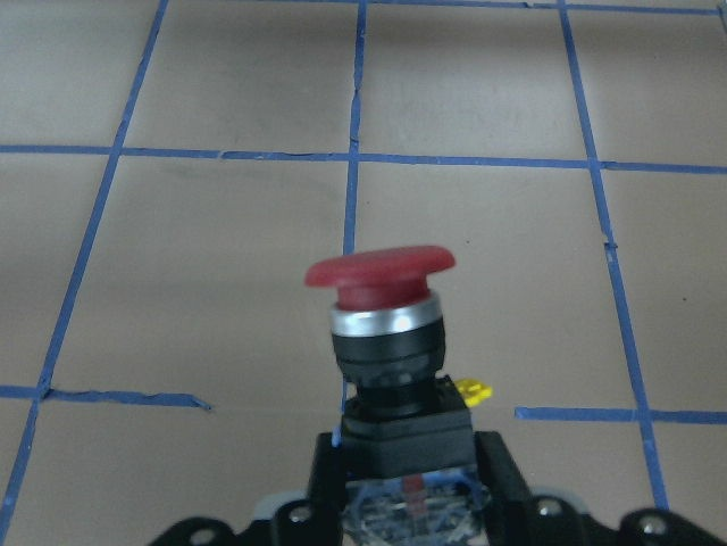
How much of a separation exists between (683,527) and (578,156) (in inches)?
18.67

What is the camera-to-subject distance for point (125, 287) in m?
0.46

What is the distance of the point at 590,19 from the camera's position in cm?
61.3

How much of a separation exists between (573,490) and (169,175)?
1.463 feet

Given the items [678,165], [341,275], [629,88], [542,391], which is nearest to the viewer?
[341,275]

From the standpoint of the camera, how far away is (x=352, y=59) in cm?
58.3

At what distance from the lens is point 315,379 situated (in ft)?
1.38

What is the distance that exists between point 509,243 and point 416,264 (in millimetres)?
373

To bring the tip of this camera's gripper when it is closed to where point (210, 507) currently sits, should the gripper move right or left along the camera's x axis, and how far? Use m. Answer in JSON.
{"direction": "left", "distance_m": 0.126}

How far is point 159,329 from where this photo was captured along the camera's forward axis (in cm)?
44.0

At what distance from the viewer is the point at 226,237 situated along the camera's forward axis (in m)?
0.48

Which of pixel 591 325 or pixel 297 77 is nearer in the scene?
pixel 591 325

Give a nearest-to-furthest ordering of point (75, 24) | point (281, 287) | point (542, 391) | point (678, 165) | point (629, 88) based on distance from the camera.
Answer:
point (542, 391) < point (281, 287) < point (678, 165) < point (629, 88) < point (75, 24)

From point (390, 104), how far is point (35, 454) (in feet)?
1.47

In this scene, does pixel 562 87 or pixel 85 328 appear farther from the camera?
pixel 562 87

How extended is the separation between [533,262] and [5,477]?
0.45 meters

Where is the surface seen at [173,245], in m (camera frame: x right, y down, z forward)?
(-0.177, -0.025, 0.477)

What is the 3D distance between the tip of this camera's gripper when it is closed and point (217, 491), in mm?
274

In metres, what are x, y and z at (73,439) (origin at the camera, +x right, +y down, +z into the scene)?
(-0.225, 0.128, 0.400)

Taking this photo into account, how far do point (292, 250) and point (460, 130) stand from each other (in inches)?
8.48

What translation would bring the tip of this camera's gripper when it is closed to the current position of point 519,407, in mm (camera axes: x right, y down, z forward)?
(106, 47, 250)

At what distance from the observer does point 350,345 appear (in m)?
0.13

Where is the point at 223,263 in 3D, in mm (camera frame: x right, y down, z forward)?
(-129, -8, 468)

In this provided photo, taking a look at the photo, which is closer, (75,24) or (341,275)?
(341,275)

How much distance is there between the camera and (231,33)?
1.978ft

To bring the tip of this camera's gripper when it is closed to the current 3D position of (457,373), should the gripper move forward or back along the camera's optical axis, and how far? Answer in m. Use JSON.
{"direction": "forward", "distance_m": 0.263}

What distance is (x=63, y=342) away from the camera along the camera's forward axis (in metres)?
0.43
